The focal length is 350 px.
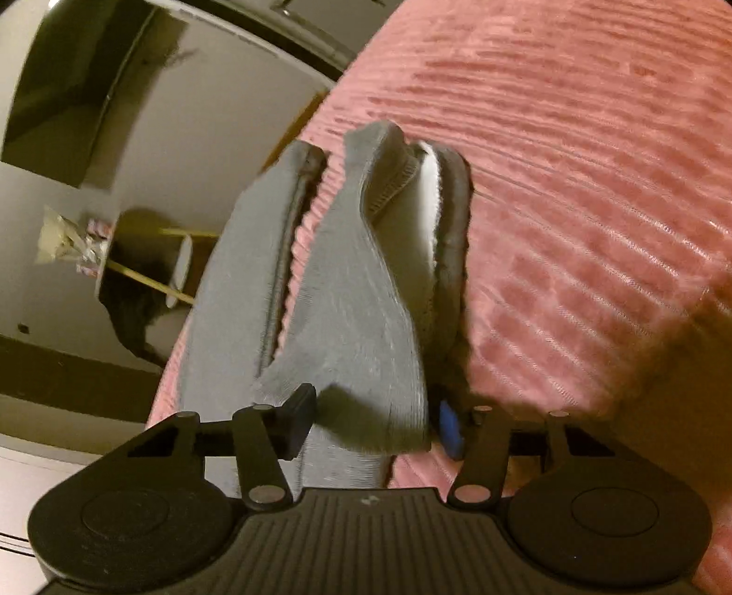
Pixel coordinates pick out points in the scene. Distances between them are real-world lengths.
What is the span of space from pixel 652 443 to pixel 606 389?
2.8 cm

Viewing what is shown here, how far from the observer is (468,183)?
0.166 metres

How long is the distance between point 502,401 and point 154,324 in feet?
6.477

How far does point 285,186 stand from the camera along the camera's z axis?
27.4cm

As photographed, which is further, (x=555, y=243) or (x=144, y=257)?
(x=144, y=257)

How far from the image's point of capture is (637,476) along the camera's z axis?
0.049m

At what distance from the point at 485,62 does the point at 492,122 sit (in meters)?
0.058

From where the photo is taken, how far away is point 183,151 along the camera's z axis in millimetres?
1488

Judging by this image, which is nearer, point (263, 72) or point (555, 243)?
point (555, 243)

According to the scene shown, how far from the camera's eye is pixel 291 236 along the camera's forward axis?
26.6cm

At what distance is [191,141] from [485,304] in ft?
5.882

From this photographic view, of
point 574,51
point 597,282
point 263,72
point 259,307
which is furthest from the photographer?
point 263,72

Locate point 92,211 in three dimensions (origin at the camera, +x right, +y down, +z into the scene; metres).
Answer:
(-1.484, -0.486, 1.445)

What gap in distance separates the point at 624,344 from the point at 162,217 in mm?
2027

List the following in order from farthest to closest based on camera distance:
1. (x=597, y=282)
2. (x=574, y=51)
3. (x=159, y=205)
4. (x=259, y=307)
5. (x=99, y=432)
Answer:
(x=99, y=432) → (x=159, y=205) → (x=259, y=307) → (x=574, y=51) → (x=597, y=282)

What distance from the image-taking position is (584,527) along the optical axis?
4.1 cm

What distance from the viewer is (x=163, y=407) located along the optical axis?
53.7cm

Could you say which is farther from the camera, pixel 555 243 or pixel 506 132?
pixel 506 132

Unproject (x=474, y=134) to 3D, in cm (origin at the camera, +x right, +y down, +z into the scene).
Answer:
(6.0, -9.1, 17.5)

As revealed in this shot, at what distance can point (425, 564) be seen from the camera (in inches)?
1.55

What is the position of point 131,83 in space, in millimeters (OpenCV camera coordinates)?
(-1085, -1010, 1135)

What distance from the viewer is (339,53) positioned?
1.176 m

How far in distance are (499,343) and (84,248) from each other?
5.990 ft
